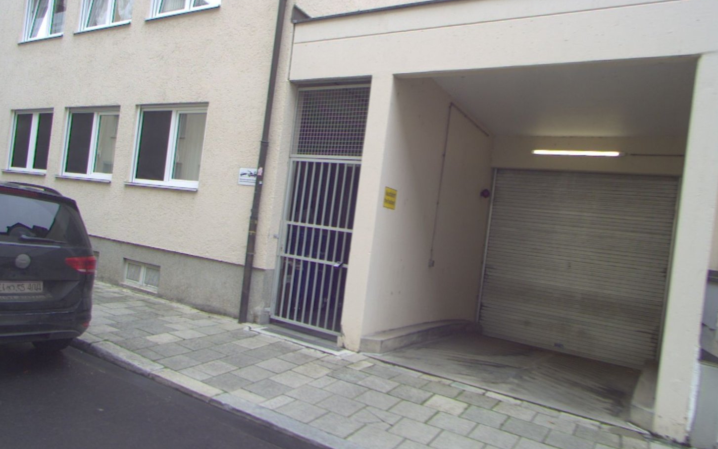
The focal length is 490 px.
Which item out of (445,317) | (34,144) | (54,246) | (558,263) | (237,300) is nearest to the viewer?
(54,246)

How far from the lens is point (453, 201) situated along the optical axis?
817 centimetres

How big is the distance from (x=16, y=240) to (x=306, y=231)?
458cm

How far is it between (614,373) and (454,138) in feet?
13.4

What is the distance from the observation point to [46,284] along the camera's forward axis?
4189mm

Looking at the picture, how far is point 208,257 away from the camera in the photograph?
732cm

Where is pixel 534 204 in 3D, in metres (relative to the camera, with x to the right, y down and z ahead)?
(3.39, -0.36, 9.57)

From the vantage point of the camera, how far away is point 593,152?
892cm

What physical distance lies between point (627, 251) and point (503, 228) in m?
2.20

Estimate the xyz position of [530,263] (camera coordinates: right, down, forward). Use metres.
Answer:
(3.32, 0.73, 9.52)

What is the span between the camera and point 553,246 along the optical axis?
30.6 feet

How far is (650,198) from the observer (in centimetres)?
858

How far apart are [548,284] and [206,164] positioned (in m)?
6.54

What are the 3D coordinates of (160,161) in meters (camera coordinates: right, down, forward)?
(-3.34, -1.01, 8.20)

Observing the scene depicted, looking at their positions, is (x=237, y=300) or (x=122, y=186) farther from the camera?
(x=122, y=186)

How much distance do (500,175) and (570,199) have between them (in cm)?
140

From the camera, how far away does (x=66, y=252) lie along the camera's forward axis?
435cm

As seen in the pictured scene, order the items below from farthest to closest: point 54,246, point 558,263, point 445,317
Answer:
point 558,263, point 445,317, point 54,246

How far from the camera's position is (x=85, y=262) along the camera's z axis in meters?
4.67

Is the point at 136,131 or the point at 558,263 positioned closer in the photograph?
the point at 136,131

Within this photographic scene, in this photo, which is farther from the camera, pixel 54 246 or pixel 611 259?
pixel 611 259

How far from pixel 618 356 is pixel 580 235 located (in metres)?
2.15

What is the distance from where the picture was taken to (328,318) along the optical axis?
25.8 ft
